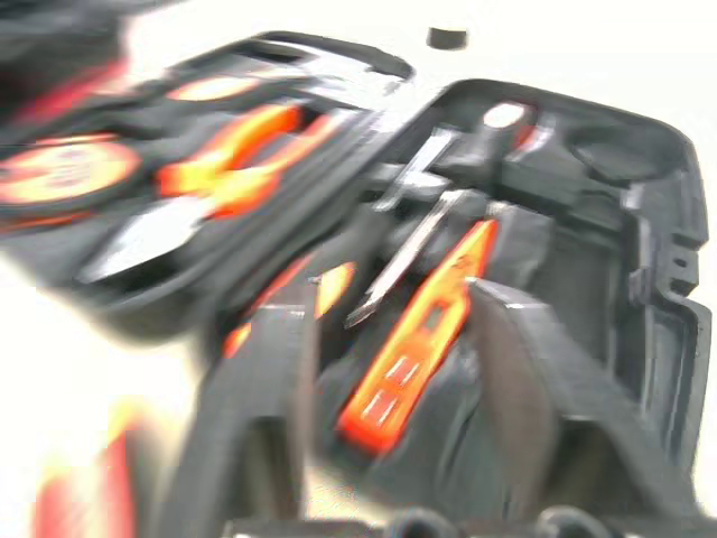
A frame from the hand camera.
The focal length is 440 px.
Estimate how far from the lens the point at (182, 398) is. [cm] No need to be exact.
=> 14 centimeters
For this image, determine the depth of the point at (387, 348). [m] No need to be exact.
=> 0.14 meters
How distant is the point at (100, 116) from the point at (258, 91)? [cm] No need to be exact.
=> 8 centimeters
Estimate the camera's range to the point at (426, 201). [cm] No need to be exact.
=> 19 centimeters
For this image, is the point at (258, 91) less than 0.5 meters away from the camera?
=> yes
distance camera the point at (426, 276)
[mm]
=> 167 millimeters
